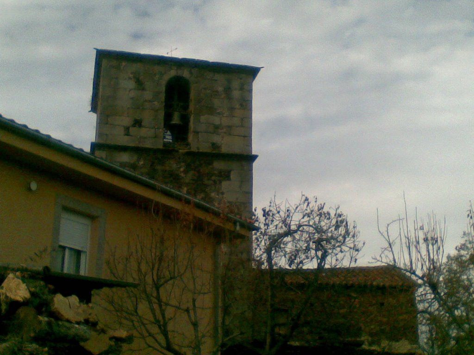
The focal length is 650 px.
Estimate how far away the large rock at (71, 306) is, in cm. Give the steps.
Edges: (51, 308), (87, 308)
Real span ~ 35.8 cm
Apparent span = 87 - 51 = 36 px
Depth = focal length * real span / apparent span = 650 * 35.8 / 36 = 646.4 cm
